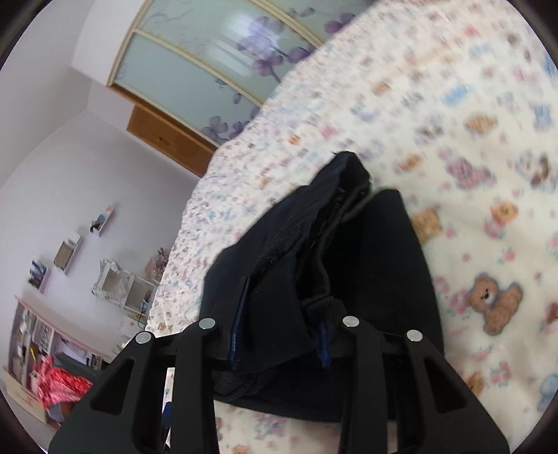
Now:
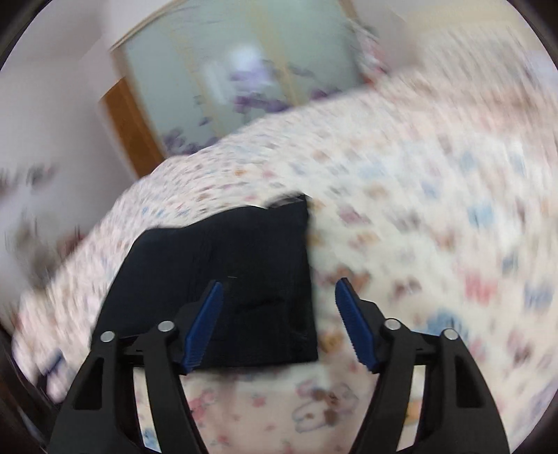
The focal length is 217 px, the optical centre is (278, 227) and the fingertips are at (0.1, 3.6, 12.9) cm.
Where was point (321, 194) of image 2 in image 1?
[408, 141]
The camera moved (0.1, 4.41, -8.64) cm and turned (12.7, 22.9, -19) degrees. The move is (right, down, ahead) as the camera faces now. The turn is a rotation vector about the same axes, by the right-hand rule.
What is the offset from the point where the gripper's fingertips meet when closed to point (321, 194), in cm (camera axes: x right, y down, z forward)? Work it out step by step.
In image 1: (408, 141)
Lens distortion: too large to triangulate
Estimated depth ≈ 33.9 cm
Right of the camera ≈ 6.9 cm
Down from the camera ≈ -5.3 cm
From the fingertips = (right, down, depth) − fingertips = (6.9, -5.3, 33.9) − (0.1, 3.6, 12.9) = (6.8, -8.9, 21.0) cm
Between the fingers? no
